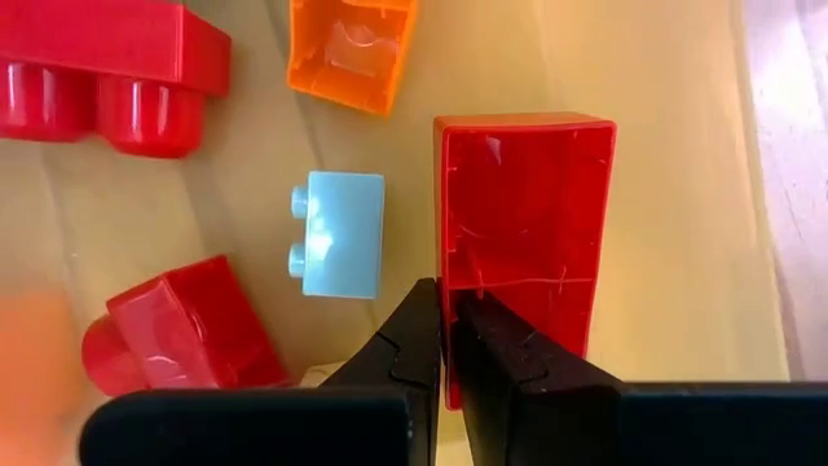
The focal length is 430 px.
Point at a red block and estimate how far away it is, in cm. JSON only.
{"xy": [179, 338], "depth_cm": 10.7}
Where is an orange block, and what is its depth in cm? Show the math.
Pixel: (349, 33)
Endpoints: (291, 51), (403, 57)
Apparent span = √((403 − 291)² + (57 − 51)²) = 112 px
Real span ≈ 3.1 cm
Depth = focal length × real span / apparent span = 430 × 3.1 / 112 = 11.9 cm
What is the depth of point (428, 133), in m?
0.141
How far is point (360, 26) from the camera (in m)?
0.112
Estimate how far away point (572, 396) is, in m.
0.045
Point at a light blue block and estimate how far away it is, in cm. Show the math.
Pixel: (340, 202)
Endpoints: (332, 295), (339, 172)
Apparent span = √((339 − 332)² + (295 − 172)²) = 123 px
Real span ≈ 3.1 cm
Depth = focal length × real span / apparent span = 430 × 3.1 / 123 = 10.8 cm
